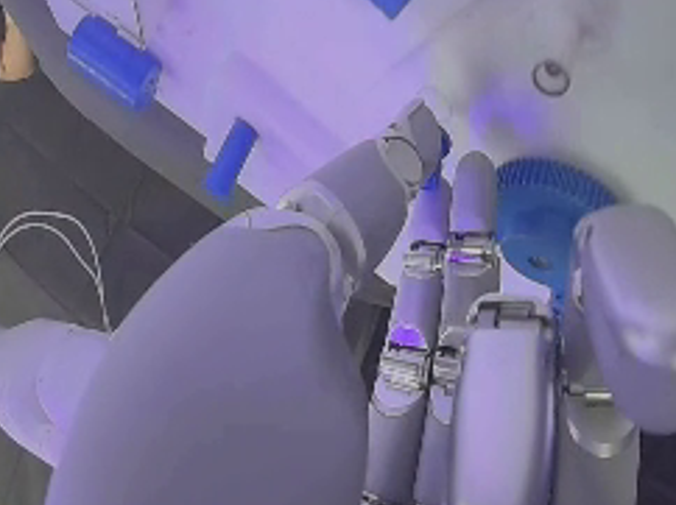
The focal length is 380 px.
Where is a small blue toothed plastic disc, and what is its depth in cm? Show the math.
Location: (546, 213)
Opposite edges: (515, 269), (566, 166)
Apparent span = sqrt((566 - 515)**2 + (269 - 166)**2) = 115 px
Real span ~ 3.7 cm
Depth = focal length * real span / apparent span = 380 * 3.7 / 115 = 12.2 cm
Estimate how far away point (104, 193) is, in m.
1.15
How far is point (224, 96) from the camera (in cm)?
20.9
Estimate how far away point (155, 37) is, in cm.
20.1
